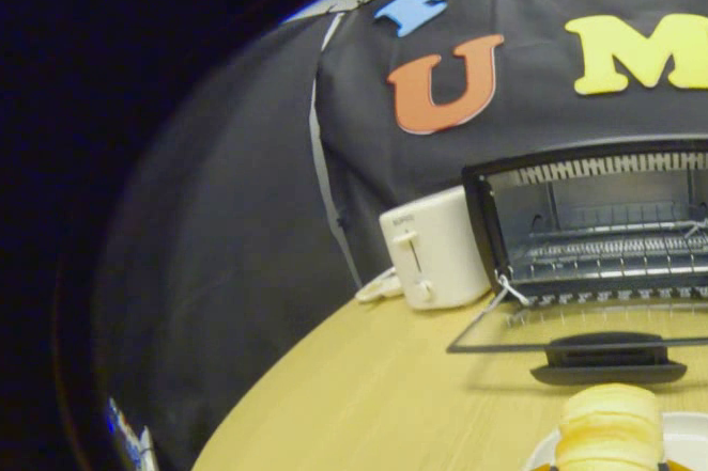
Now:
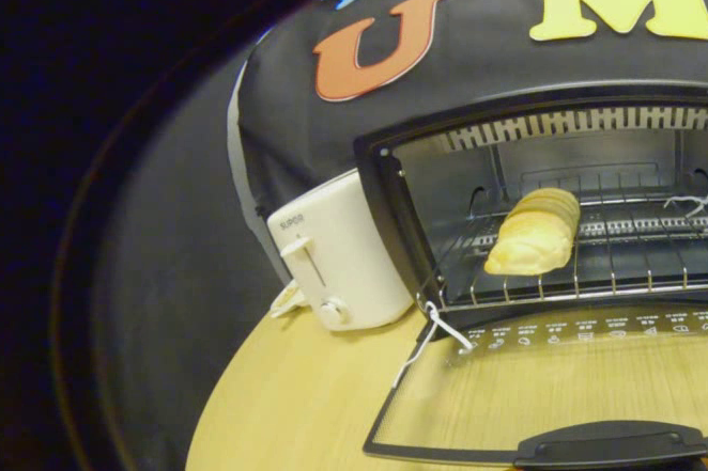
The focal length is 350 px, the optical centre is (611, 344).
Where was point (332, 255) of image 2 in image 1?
[431, 248]
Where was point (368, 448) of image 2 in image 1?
[447, 350]
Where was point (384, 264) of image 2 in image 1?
[468, 259]
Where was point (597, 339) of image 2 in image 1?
[614, 313]
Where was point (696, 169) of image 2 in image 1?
[700, 203]
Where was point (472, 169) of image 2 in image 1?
[534, 201]
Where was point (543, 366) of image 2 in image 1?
[575, 327]
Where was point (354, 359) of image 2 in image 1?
[430, 330]
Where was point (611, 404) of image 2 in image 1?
hidden
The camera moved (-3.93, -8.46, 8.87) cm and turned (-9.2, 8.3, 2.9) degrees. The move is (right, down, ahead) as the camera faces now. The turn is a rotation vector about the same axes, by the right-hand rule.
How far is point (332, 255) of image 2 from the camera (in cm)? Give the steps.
In image 1: (431, 248)
Lens distortion: too large to triangulate
Depth ≈ 20.4 cm
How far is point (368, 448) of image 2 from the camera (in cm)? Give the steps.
In image 1: (447, 350)
Lens distortion: too large to triangulate
Depth ≈ 13.6 cm
